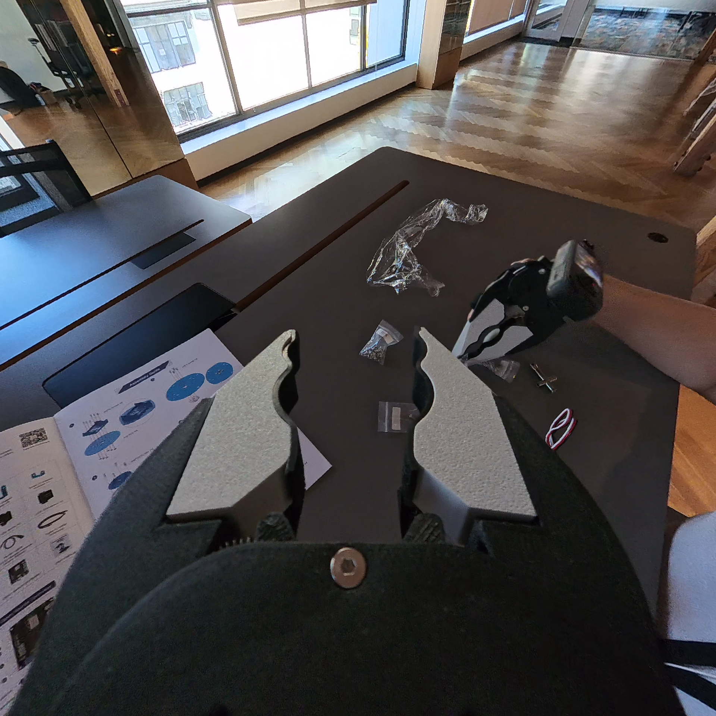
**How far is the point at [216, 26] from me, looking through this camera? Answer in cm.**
284.6

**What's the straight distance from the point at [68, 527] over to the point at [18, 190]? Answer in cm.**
198.7

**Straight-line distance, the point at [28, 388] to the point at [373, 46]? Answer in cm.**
626.3

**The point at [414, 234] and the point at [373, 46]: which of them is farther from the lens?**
point at [373, 46]

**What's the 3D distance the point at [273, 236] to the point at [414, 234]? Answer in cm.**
28.1

